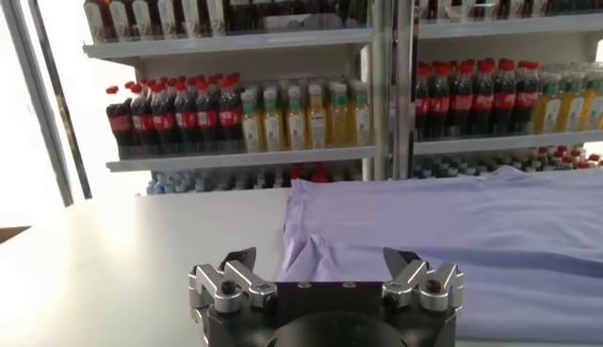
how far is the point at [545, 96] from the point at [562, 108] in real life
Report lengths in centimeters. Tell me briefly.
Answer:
Around 8 centimetres, point to point.
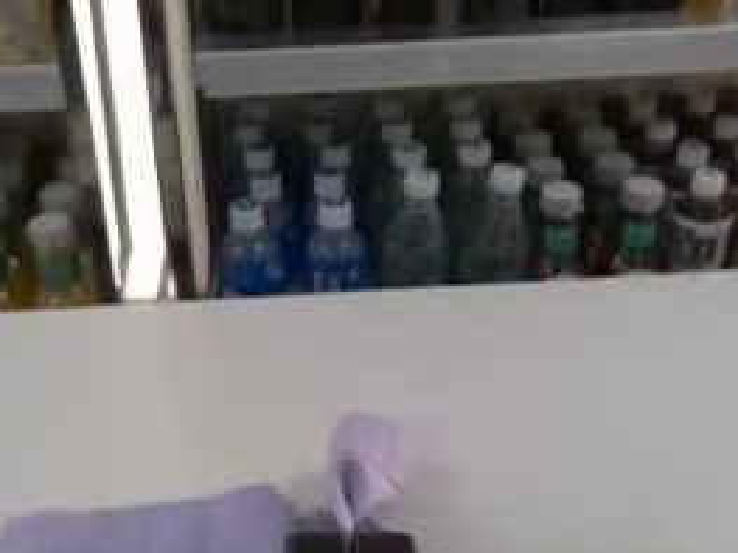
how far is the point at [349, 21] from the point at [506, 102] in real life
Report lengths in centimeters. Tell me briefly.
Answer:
Around 32 centimetres, point to point.
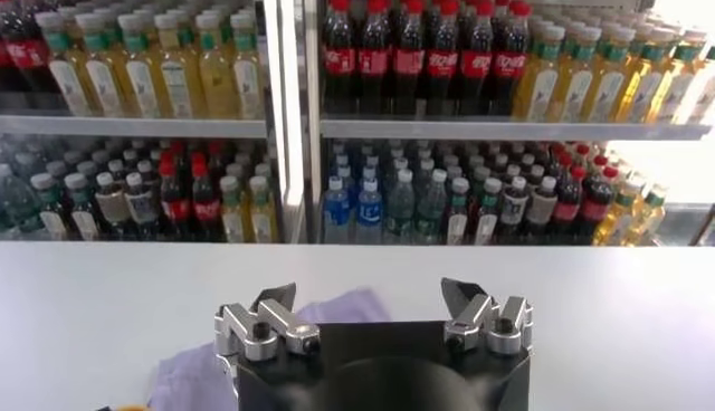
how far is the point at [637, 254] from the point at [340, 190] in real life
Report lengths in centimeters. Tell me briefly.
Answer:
Around 64 centimetres, point to point.
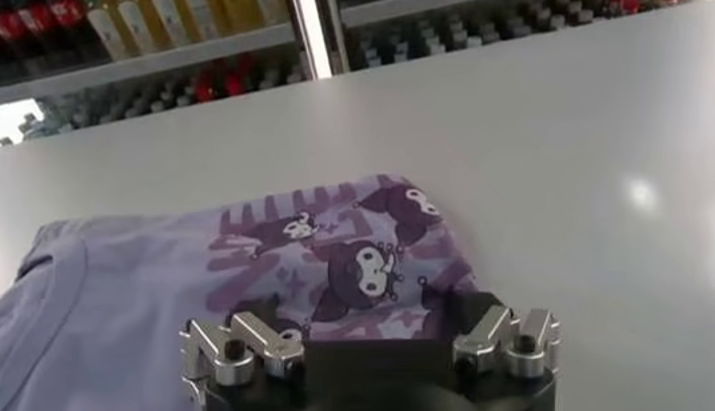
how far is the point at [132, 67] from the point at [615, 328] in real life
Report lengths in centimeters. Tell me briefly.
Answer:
Around 106 centimetres, point to point.
